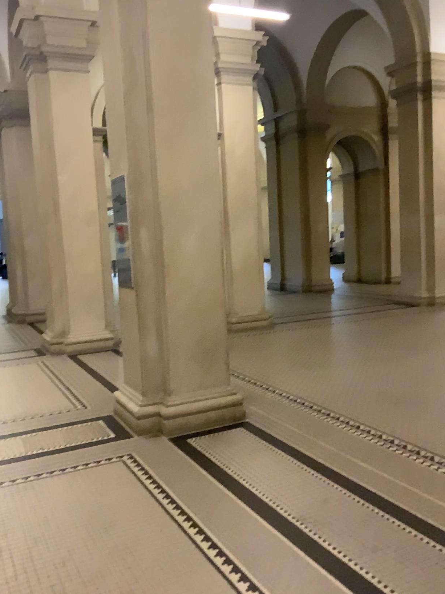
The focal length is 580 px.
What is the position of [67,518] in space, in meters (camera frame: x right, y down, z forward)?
(-0.86, 1.22, 3.23)

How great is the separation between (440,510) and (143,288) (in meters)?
2.72

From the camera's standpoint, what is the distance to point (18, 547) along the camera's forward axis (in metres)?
2.94

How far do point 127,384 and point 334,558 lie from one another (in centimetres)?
262

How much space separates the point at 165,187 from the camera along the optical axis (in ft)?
14.9

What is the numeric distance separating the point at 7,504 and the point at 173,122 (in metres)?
2.92

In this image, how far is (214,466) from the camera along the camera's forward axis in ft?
12.6

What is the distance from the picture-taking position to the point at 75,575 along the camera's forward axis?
2.68m

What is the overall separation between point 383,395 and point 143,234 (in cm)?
244

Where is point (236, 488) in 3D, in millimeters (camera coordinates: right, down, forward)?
(83, 1148, 3516)

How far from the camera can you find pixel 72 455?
163 inches

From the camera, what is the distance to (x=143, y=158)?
4497mm

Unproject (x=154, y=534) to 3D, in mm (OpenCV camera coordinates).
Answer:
(-350, 1220, 3014)

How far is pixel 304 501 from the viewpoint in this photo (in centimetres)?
330

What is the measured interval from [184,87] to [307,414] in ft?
9.14

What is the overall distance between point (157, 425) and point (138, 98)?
2.55 metres

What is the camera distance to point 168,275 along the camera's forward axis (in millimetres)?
4654

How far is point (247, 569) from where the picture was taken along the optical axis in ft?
8.71
